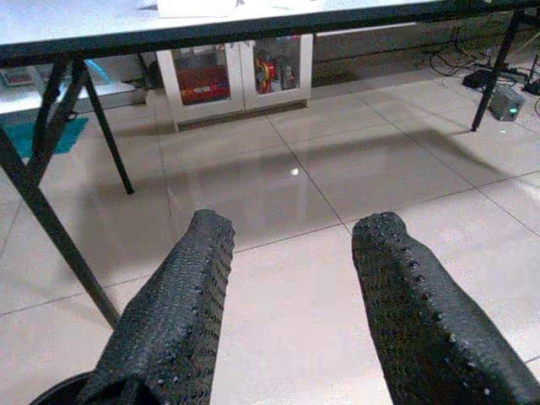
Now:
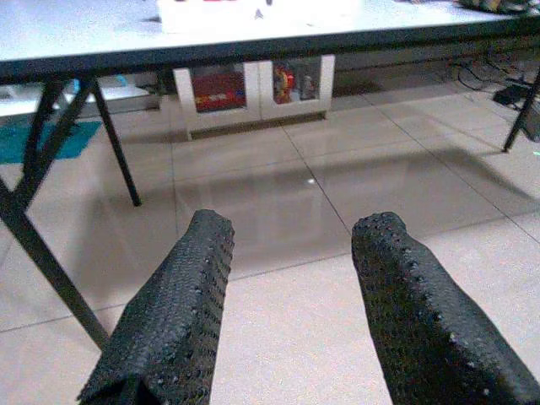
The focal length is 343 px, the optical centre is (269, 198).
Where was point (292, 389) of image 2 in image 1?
[286, 346]
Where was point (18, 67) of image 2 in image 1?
[37, 48]
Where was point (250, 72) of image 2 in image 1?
[232, 64]
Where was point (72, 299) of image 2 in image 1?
[79, 271]
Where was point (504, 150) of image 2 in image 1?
[473, 129]
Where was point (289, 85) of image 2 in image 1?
[271, 76]
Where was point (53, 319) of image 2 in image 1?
[57, 299]
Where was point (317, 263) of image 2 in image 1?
[304, 237]
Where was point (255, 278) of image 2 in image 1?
[247, 253]
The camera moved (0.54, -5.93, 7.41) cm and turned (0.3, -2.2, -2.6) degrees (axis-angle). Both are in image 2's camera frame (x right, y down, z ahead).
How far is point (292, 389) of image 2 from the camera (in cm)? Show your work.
In image 1: (286, 346)
Lens distortion: small
Corrected for the turn = (286, 346) rotated by (-0.3, 2.2, 2.6) degrees = (292, 349)
Disparity in y = 349 - 389 = -40 px
Pixels from centre = 349 - 198 = 151 px
Depth = (focal length * move down - pixels from centre * move ahead) / disparity = (343 * (-5.93) - 151 * 7.41) / (-40) = (-2033.99 - 1118.91) / (-40) = -3152.9 / (-40) = 78.8 cm
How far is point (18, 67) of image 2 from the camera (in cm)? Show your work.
In image 1: (37, 48)
Lens distortion: small
Corrected for the turn = (37, 48) rotated by (-0.3, 2.2, 2.6) degrees = (63, 44)
Disparity in x = 63 - 18 = 45 px
Pixels from centre = 63 - 269 = -206 px
Depth = (focal length * move right - pixels from centre * move ahead) / disparity = (343 * 0.54 - (-206) * 7.41) / 45 = (185.22 - (-1526.46)) / 45 = 1711.68 / 45 = 38.0 cm
